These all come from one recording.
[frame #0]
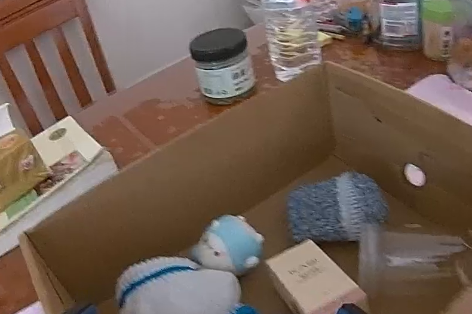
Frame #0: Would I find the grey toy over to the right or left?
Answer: Right
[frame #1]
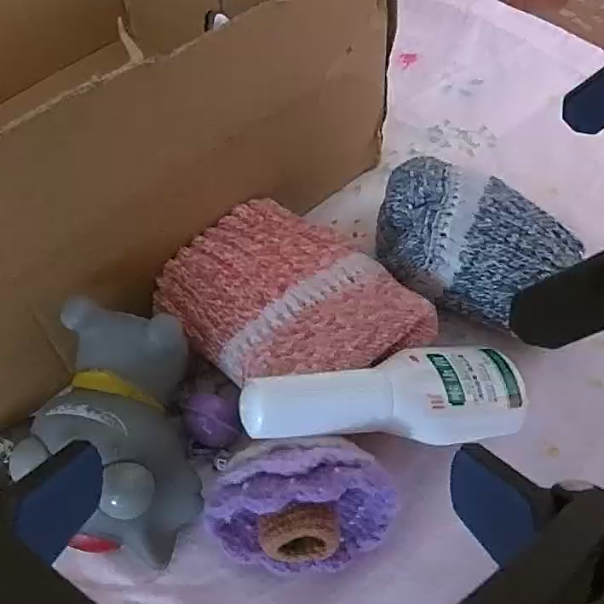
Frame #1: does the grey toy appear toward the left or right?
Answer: Left
